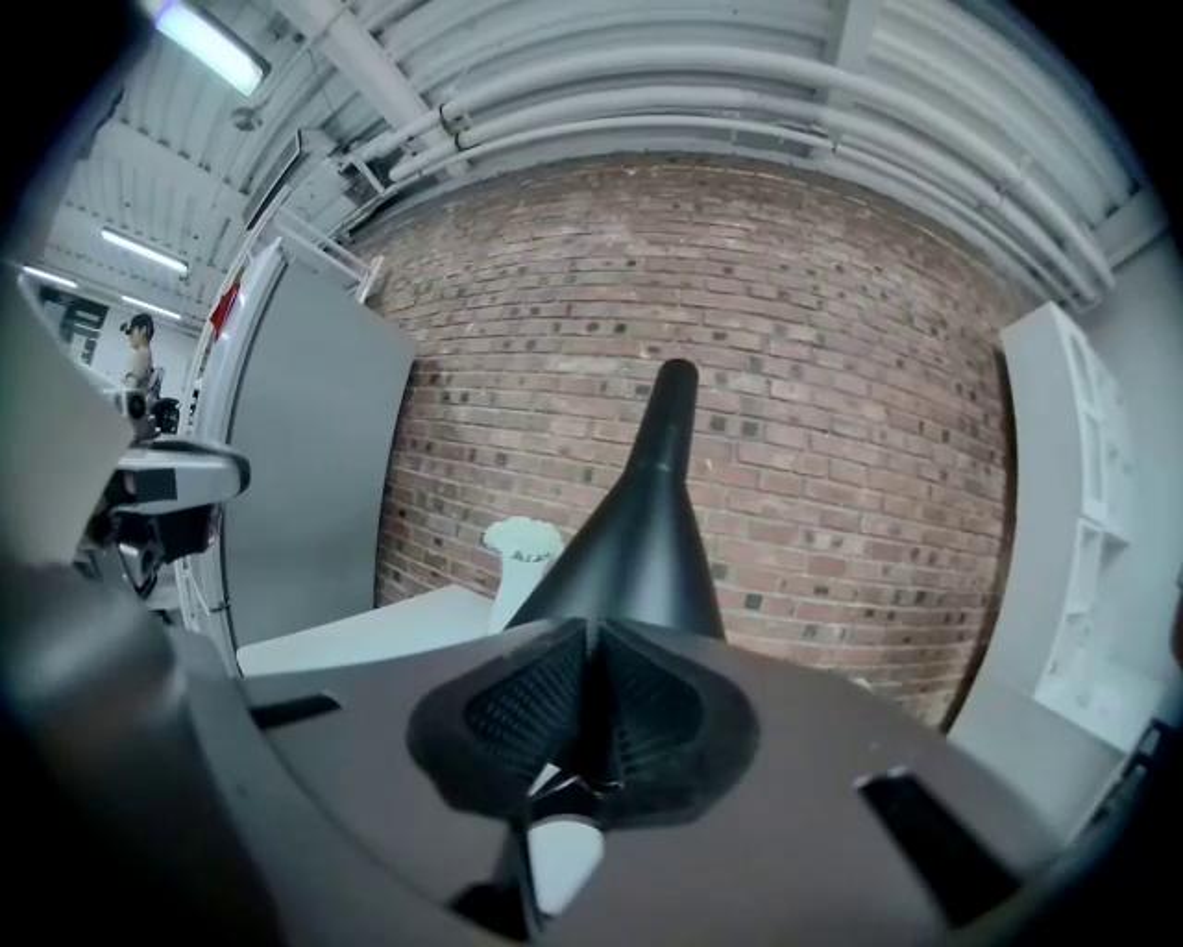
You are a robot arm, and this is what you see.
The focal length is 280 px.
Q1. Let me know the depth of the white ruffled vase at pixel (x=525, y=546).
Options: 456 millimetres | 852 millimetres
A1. 456 millimetres

